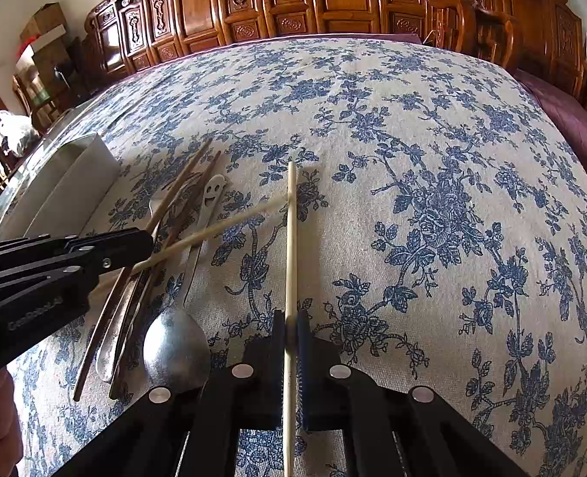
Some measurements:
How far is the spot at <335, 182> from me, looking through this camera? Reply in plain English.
From the viewpoint of this photo, the spot at <335, 182> is 17.9 cm away.
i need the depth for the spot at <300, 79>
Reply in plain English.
From the viewpoint of this photo, the spot at <300, 79> is 29.6 cm away.
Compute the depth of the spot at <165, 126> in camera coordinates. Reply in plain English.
Looking through the camera, the spot at <165, 126> is about 28.6 cm away.
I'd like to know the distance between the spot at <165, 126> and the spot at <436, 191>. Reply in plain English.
Straight-line distance, the spot at <165, 126> to the spot at <436, 191>: 30.7 cm.
